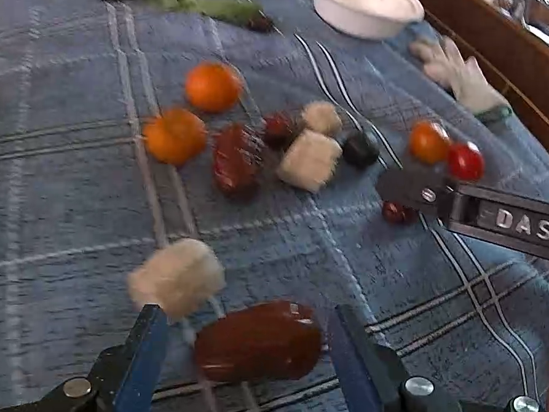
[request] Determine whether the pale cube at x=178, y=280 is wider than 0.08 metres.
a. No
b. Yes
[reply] a
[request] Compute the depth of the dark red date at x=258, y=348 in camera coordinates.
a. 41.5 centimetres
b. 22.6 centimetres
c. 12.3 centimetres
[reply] c
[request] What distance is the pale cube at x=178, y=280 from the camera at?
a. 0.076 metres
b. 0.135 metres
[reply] b
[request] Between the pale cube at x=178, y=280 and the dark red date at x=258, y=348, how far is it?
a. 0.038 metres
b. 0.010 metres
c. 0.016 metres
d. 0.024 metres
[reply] a
